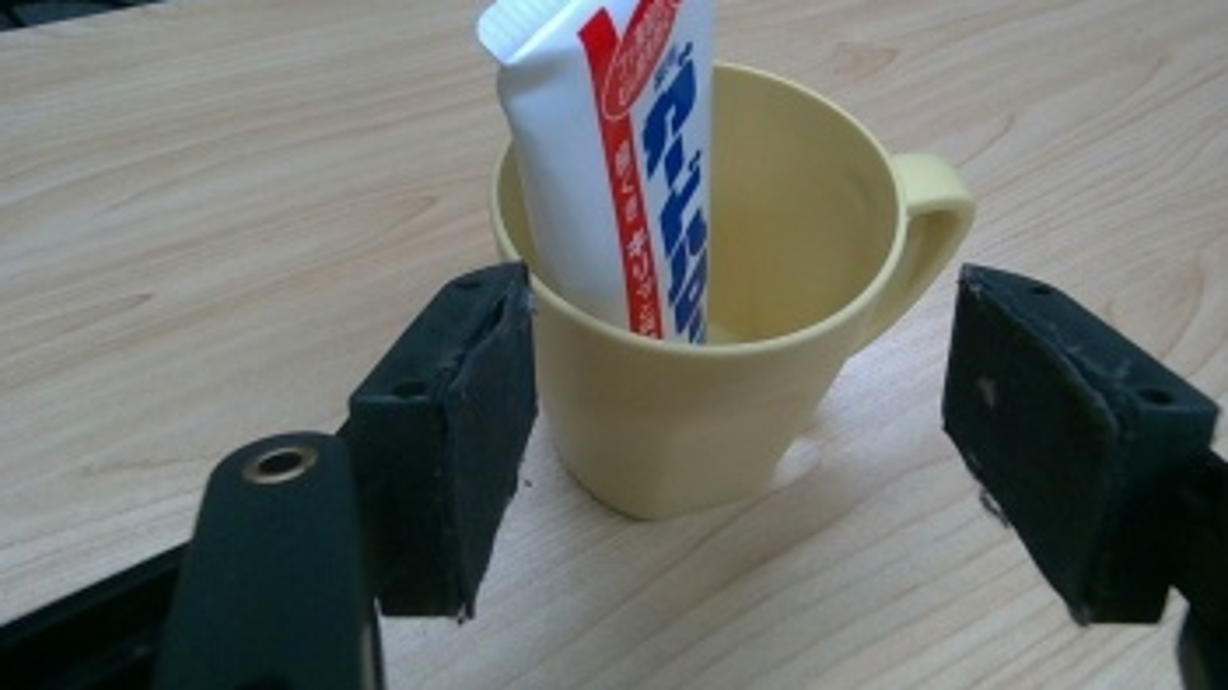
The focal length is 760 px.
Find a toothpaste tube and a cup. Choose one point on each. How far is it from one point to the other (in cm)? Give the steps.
Toothpaste tube: at (600, 33), depth ≈ 10.1 cm
Cup: at (841, 218), depth ≈ 18.6 cm
Offset in the image plane ≈ 5.5 cm
Depth offset = 18.6 - 10.1 = 8.5 cm
Straight-line distance = √(offset in the image plane² + depth offset²) = √(5.5² + 8.5²) = 10.1 cm
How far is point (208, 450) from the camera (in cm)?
21.8
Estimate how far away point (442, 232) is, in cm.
27.6
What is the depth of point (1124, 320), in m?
0.28
